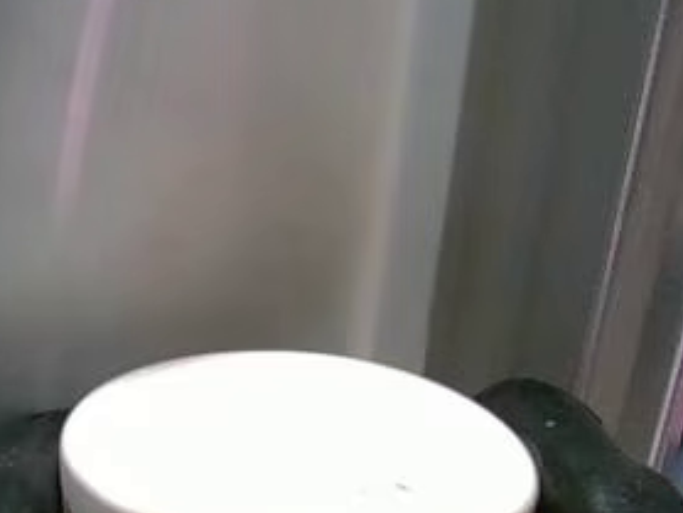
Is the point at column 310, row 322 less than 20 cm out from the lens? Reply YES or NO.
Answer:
YES
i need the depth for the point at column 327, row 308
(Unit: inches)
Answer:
The camera sees the point at column 327, row 308 at a depth of 4.7 in.
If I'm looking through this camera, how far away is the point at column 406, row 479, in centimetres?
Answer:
The distance between the lens and the point at column 406, row 479 is 7.5 cm.
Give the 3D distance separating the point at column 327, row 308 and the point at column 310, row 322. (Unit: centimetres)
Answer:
The distance separating the point at column 327, row 308 and the point at column 310, row 322 is roughly 0.3 cm.
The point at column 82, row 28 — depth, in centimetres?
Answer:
From where the picture was taken, the point at column 82, row 28 is about 8.8 cm away.
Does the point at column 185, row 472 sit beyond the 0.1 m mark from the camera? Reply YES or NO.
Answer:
NO
